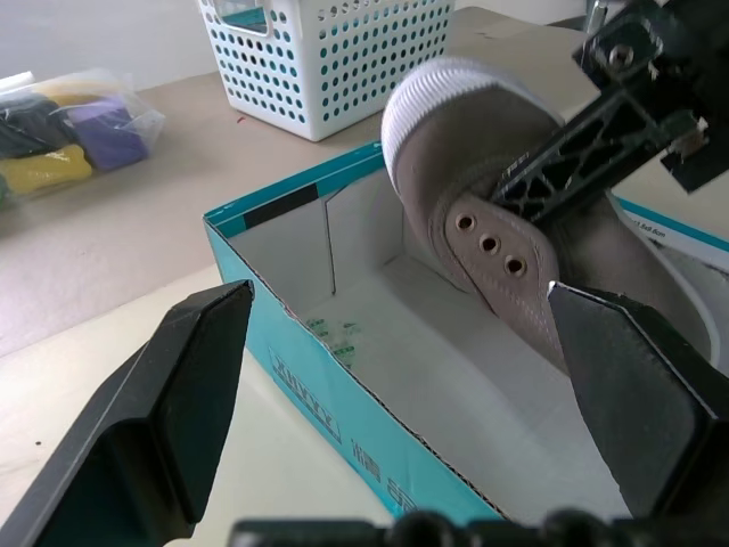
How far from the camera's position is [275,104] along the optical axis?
418 millimetres

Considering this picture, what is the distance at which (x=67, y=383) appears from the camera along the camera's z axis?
0.786 feet

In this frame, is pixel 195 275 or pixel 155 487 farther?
pixel 195 275

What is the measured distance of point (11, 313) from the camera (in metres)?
0.280

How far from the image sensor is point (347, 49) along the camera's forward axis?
1.253 feet

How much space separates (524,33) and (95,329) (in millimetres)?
675

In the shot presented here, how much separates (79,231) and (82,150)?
0.271 feet

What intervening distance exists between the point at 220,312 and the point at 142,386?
0.073 feet

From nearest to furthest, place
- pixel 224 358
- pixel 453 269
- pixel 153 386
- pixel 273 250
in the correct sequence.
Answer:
pixel 153 386, pixel 224 358, pixel 453 269, pixel 273 250

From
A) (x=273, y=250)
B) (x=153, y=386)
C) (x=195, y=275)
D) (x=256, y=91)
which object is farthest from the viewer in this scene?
(x=256, y=91)

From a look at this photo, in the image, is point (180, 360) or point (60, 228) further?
point (60, 228)

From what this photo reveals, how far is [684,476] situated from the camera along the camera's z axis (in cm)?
6.3

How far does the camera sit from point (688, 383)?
0.063m

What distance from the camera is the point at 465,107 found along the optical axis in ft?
0.507

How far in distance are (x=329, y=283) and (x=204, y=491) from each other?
19.7 centimetres

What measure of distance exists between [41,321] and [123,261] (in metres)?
0.063

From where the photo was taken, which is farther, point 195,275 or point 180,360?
point 195,275

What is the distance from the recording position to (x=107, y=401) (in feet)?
0.204

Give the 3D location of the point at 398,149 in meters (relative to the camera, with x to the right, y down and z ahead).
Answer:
(0.012, -0.046, 0.166)

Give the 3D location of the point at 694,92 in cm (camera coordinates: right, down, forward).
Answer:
(9.1, -5.1, 12.3)

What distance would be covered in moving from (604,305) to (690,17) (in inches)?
3.57

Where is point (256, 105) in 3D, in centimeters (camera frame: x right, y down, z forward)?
(-10.6, -16.8, 44.2)

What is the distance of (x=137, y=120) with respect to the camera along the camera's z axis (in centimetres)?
39.1
